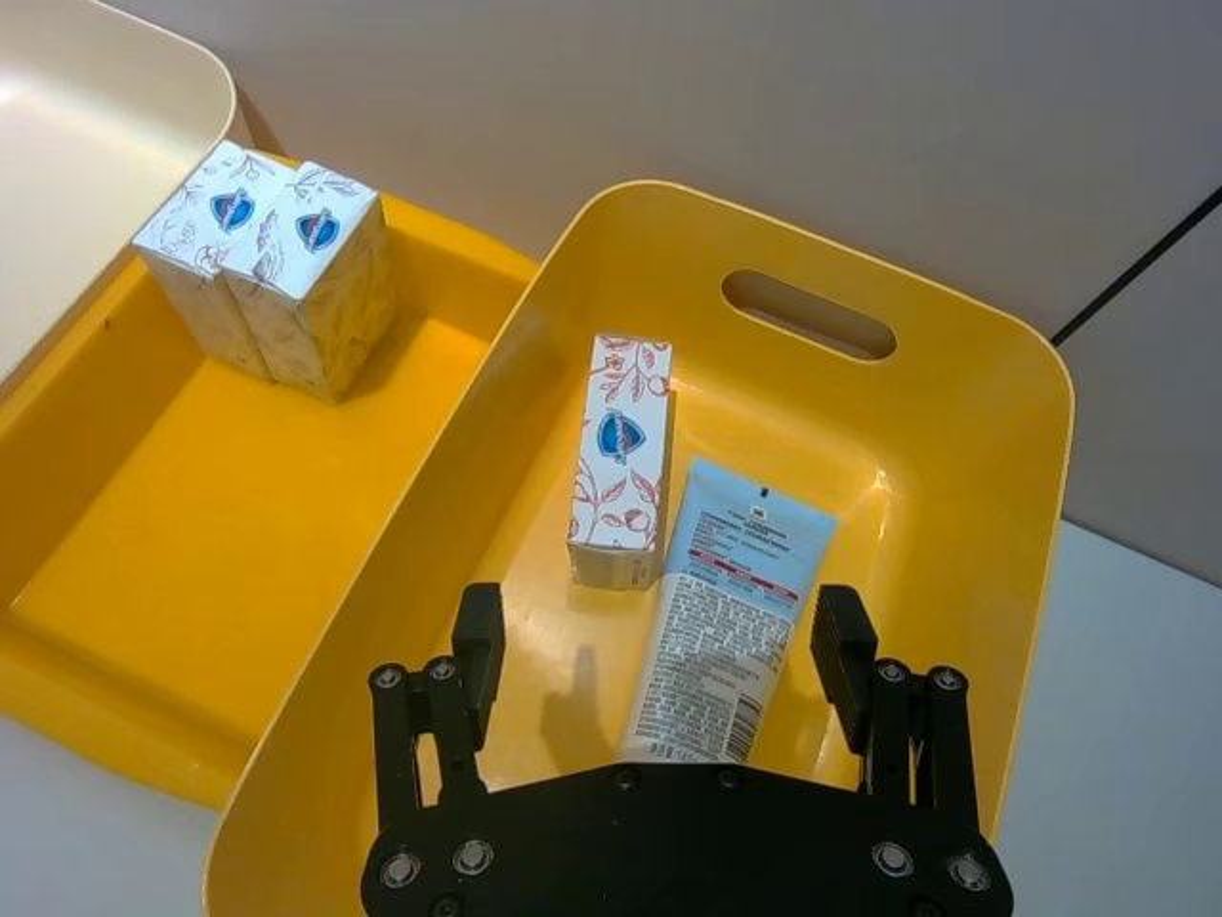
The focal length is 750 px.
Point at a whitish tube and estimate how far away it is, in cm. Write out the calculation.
Pixel: (732, 608)
Opposite edges: (659, 607), (788, 641)
Span in the image = sqrt((788 - 659)^2 + (641 - 607)^2) = 133 px
Actual span: about 5.9 cm
Distance = focal length * actual span / span in the image = 750 * 5.9 / 133 = 33.3 cm
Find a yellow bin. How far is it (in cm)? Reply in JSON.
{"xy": [993, 497], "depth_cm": 30.3}
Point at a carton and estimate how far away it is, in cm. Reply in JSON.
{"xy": [621, 459], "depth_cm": 30.7}
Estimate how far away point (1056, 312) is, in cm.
28.2
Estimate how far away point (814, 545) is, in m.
0.35
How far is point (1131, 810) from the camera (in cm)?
34.5
